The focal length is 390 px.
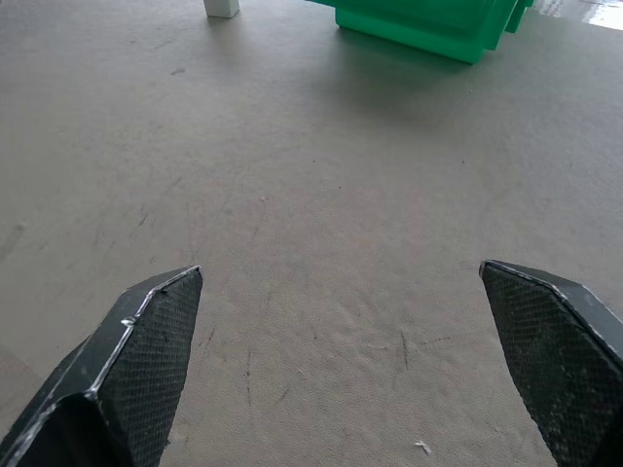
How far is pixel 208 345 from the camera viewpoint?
0.132 metres

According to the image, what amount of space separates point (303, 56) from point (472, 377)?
205 mm

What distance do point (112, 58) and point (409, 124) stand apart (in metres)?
0.194

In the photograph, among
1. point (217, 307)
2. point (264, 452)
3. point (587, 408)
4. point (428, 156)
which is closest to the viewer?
point (587, 408)

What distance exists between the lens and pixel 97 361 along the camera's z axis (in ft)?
0.197

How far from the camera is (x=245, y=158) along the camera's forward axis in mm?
188

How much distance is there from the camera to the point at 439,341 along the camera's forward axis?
129 millimetres

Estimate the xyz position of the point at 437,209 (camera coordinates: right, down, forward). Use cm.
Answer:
(5.6, -1.0, 16.3)

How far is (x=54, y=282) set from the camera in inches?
5.90

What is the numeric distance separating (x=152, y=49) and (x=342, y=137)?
0.502 ft

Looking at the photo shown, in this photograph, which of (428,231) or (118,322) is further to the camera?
(428,231)

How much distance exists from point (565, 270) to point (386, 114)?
0.112 metres

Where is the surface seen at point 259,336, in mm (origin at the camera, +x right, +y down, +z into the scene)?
(-16, 36, 134)

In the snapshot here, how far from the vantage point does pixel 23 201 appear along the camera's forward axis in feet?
0.577

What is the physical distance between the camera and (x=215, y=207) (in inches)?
6.69

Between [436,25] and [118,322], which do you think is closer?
[118,322]

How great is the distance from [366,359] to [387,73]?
169 millimetres

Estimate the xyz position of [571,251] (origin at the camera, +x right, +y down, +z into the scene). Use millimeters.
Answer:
(102, 7, 146)

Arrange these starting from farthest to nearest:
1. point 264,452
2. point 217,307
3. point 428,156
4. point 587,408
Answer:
point 428,156
point 217,307
point 264,452
point 587,408

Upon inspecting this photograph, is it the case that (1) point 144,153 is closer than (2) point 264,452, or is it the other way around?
(2) point 264,452

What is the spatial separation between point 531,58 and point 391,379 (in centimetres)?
20.9

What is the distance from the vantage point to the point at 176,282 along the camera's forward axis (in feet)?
0.281

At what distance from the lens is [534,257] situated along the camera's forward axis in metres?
0.146
